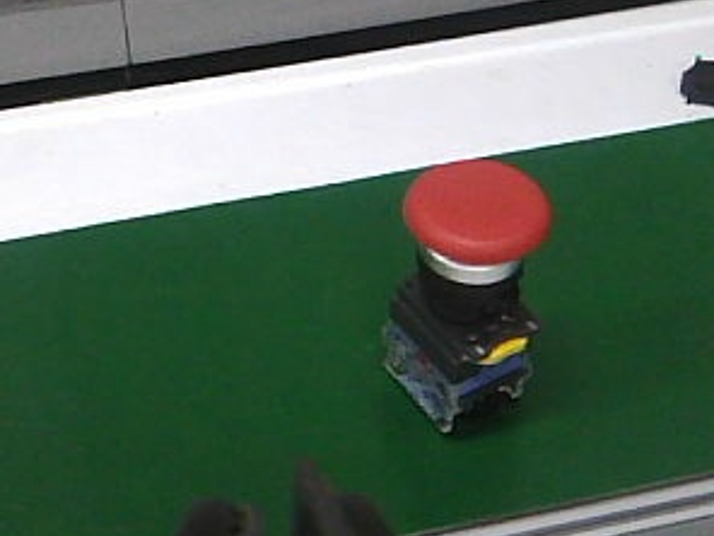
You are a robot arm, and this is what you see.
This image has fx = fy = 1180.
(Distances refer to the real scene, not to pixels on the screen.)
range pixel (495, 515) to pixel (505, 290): 6.6 centimetres
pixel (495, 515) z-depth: 33.7 centimetres
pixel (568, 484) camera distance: 34.5 centimetres
